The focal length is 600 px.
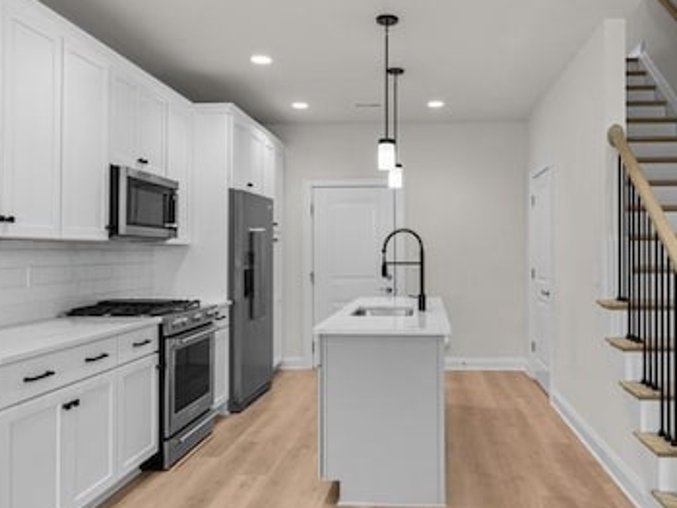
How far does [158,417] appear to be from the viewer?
363 cm

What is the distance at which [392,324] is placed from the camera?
3.16m

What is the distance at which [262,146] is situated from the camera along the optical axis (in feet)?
18.7

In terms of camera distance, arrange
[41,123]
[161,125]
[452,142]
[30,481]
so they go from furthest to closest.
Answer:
[452,142] > [161,125] > [41,123] > [30,481]

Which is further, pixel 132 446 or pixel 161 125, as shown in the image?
pixel 161 125

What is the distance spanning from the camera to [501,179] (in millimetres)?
6265

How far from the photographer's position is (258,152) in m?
5.58

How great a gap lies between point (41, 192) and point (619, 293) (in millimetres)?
3062

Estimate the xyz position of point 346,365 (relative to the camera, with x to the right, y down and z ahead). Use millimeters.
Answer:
(52, 577, 3128)

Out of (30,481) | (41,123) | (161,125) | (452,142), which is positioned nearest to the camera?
(30,481)

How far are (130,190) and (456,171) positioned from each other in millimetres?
3638

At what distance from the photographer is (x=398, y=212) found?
6.42m

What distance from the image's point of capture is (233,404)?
4834mm

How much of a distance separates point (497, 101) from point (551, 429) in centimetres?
297

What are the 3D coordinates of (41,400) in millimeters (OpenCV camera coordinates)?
(-1183, 591, 2584)

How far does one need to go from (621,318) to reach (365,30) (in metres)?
2.33

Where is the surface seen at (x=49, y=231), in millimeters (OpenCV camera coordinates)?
(-1388, -110, 3104)

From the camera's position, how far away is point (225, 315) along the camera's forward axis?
15.6 ft

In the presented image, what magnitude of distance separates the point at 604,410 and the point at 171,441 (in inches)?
102

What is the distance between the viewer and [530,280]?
239 inches

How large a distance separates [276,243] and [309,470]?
304cm

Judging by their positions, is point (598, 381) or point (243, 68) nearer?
point (598, 381)

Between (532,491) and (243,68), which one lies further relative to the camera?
(243,68)
